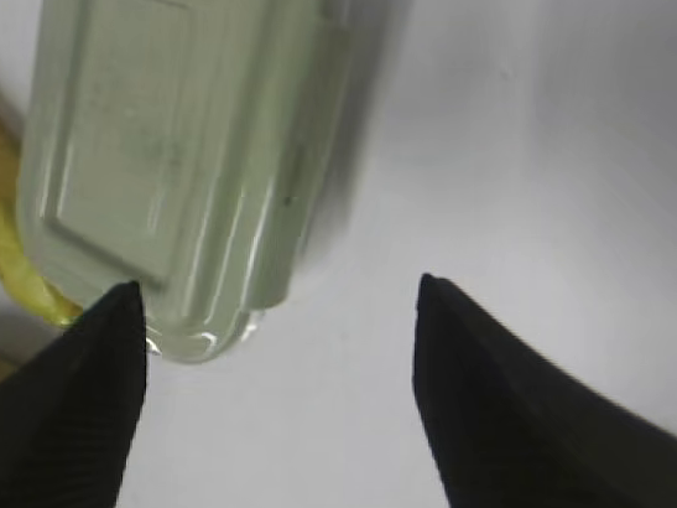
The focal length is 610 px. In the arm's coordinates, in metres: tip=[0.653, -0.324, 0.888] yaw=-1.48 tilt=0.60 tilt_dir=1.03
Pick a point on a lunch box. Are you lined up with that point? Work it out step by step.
Lunch box: at (183, 105)
Going straight down, the gripper lands at: (406, 248)
Offset right in the image ≈ -0.048 m
Offset up in the image ≈ 0.046 m
Image right, in the arm's axes = (cos(yaw), sin(yaw)) = (cos(-1.48), sin(-1.48)) = (0.091, -0.996)
Image up, in the arm's axes = (-sin(yaw), cos(yaw)) = (0.996, 0.091)
Move = offset right * image right + offset up * image up = -0.048 * (0.091, -0.996) + 0.046 * (0.996, 0.091) = (0.041, 0.052) m
New position = tip + move = (0.653, -0.324) + (0.041, 0.052) = (0.694, -0.272) m
Length of the move = sqrt(0.041^2 + 0.052^2) = 0.066 m
Lined up (within 0.02 m)? 0.066 >= 0.02, so no
